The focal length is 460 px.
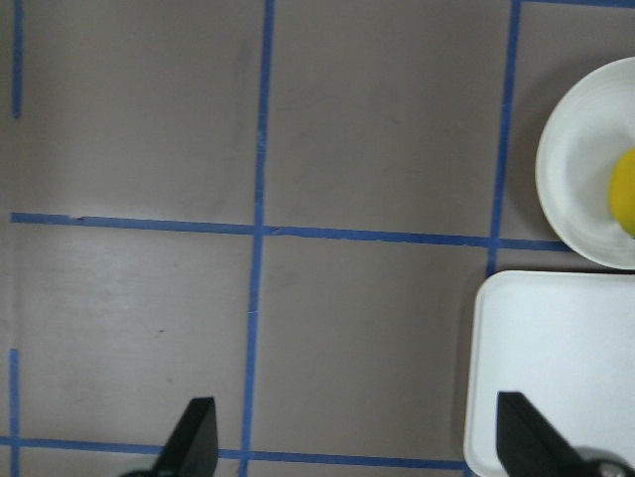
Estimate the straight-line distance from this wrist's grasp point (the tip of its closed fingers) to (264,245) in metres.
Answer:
0.32

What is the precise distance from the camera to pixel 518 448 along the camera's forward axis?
0.428 ft

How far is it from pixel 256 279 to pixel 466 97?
0.909ft

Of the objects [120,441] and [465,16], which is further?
[120,441]

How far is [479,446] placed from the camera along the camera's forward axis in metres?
0.49

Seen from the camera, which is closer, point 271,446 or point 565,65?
point 565,65

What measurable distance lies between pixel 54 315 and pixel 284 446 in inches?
10.91

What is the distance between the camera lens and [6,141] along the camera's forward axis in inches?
18.05

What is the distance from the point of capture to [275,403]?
487mm

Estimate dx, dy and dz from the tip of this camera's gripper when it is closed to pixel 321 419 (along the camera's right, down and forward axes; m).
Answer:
(-0.009, 0.134, 0.328)

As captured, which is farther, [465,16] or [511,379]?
[511,379]

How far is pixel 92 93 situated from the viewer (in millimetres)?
454

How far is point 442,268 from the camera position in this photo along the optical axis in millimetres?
472

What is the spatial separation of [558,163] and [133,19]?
439mm

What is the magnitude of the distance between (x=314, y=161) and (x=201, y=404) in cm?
34.6

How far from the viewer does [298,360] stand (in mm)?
482

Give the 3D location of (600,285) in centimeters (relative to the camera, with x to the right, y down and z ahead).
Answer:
(28.8, 4.8, 47.1)

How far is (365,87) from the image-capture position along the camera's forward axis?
453 mm

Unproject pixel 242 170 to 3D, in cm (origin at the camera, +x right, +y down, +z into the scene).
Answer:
(-7.7, -6.8, 46.2)

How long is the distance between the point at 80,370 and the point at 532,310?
1.553ft

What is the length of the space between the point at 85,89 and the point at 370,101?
11.05 inches

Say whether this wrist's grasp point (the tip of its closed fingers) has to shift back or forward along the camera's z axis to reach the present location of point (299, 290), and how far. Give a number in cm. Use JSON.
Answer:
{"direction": "forward", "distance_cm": 31.4}

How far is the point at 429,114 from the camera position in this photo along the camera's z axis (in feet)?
1.50

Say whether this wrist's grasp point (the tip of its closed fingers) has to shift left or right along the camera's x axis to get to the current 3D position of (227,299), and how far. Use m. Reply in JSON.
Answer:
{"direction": "left", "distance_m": 0.106}

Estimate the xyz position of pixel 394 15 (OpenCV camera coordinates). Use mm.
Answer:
(72, -216, 446)
